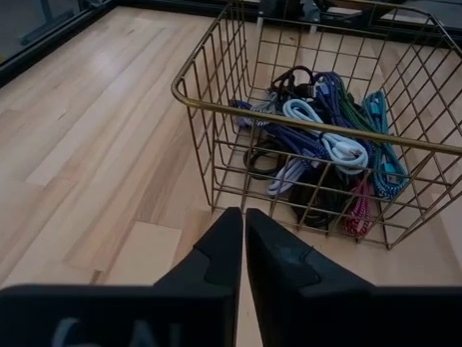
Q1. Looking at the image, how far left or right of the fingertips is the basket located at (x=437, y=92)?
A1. Right: 20.0 centimetres

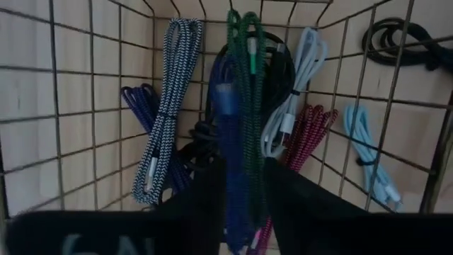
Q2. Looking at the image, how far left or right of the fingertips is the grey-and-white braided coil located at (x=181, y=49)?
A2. Left: 5.2 centimetres

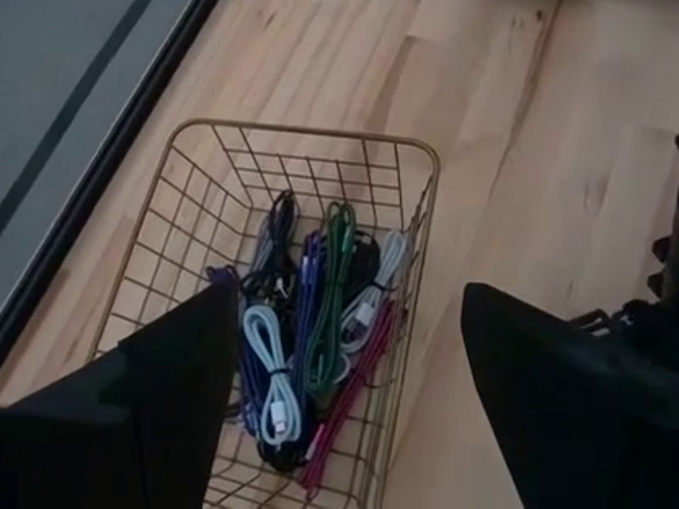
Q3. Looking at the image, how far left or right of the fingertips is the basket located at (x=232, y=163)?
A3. Left: 8.9 centimetres

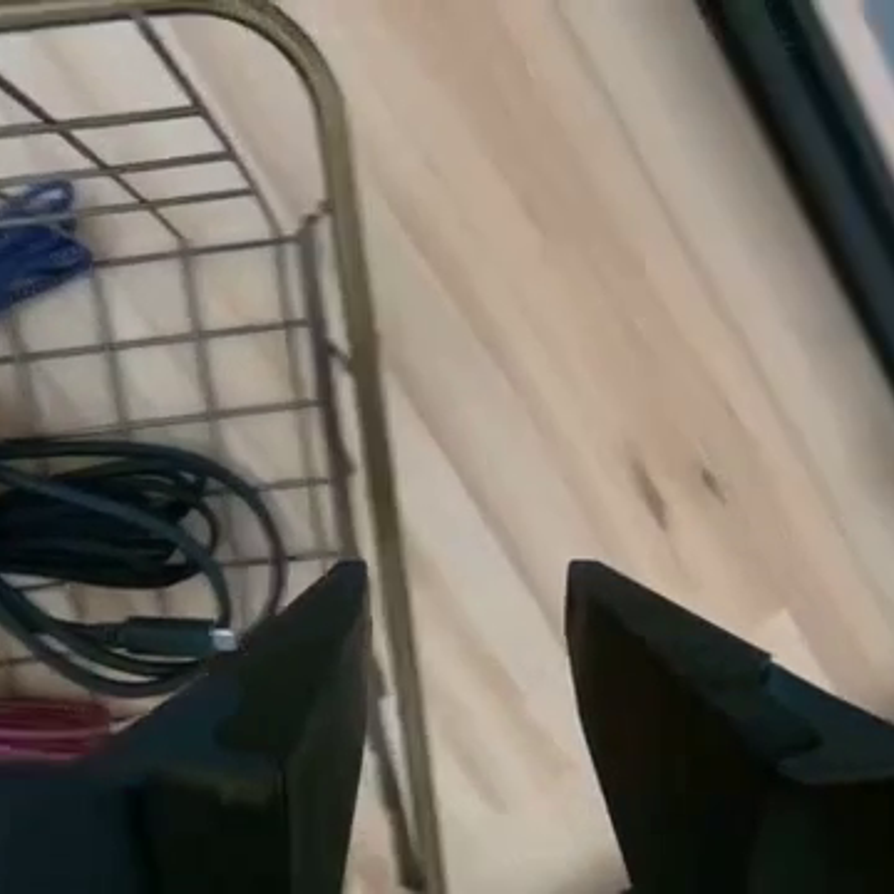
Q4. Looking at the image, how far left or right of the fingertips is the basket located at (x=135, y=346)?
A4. Left: 9.4 centimetres

